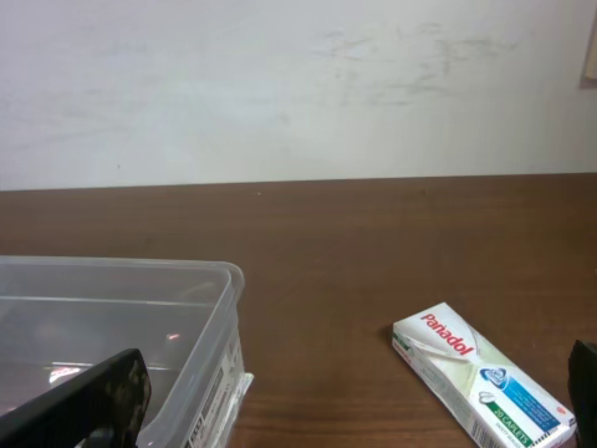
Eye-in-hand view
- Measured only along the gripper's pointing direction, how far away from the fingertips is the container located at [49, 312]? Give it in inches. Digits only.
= 6.4
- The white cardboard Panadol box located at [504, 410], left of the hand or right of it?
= right
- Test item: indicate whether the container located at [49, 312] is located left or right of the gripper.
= left
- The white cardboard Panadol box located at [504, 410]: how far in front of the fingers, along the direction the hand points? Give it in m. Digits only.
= 0.100
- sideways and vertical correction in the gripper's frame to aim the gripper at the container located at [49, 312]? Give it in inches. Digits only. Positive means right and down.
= (-8.4, 4.3)
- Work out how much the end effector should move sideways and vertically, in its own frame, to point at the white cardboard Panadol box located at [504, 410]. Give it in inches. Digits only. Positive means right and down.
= (3.8, 5.1)
